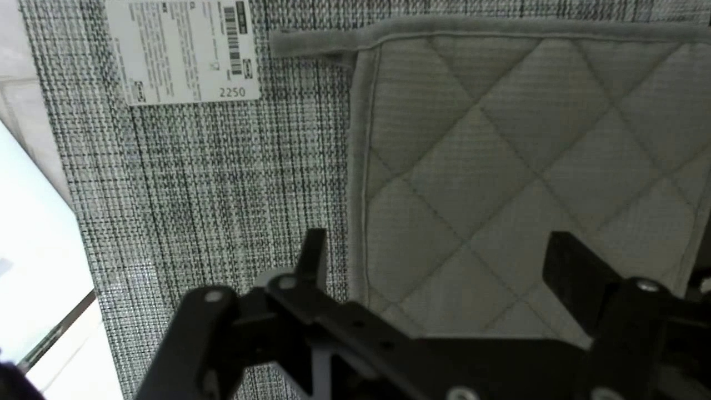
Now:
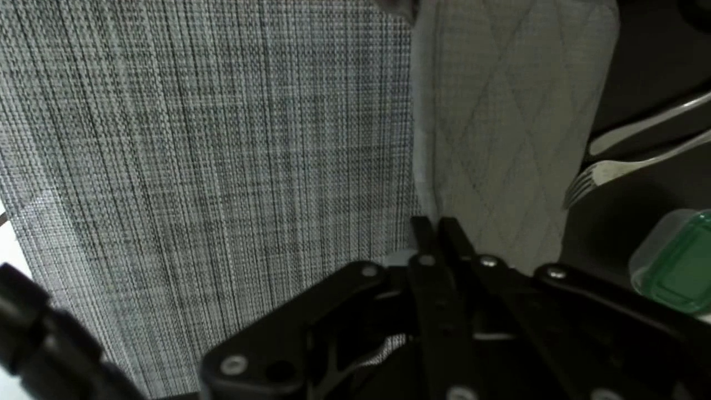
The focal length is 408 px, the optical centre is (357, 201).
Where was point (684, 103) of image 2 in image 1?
out of view
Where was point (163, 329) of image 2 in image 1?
out of view
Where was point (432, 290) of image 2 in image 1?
on the gripper
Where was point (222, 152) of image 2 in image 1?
hidden
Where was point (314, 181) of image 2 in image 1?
hidden
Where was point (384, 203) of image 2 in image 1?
hidden
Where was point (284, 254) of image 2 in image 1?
out of view
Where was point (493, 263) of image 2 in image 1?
on the gripper
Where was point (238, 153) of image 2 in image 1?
hidden
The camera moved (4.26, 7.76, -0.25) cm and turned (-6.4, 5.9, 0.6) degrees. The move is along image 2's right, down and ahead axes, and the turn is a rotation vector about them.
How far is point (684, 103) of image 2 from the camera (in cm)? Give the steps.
Same point in image 1: out of view, so can't triangulate
Depth ~ 30.9 cm
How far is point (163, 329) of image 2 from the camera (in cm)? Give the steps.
Same point in image 1: out of view, so can't triangulate
Depth ~ 28.5 cm
